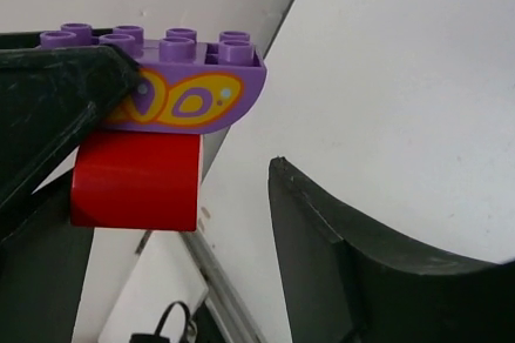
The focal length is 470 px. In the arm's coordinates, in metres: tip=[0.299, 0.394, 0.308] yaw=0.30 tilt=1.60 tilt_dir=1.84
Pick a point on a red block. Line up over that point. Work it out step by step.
Red block: at (135, 181)
Spot straight below the gripper: (183, 169)
Offset right in the image: about 0.016 m (measured parallel to the ground, though from here the point appears left of the landing spot)
Offset up in the image: about -0.023 m
Image right, in the arm's axes = (cos(yaw), sin(yaw)) = (cos(0.30), sin(0.30)) = (0.955, 0.296)
Image up, in the arm's axes = (-sin(yaw), cos(yaw)) = (-0.296, 0.955)
Move = offset right * image right + offset up * image up = 0.016 * (0.955, 0.296) + (-0.023) * (-0.296, 0.955) = (0.022, -0.017) m
Goal = tip + move = (0.299, 0.394) + (0.022, -0.017) = (0.321, 0.377) m
Length of the move = sqrt(0.022^2 + (-0.017)^2) = 0.028 m
Lined up to begin with (within 0.02 m)? 0.028 >= 0.02, so no
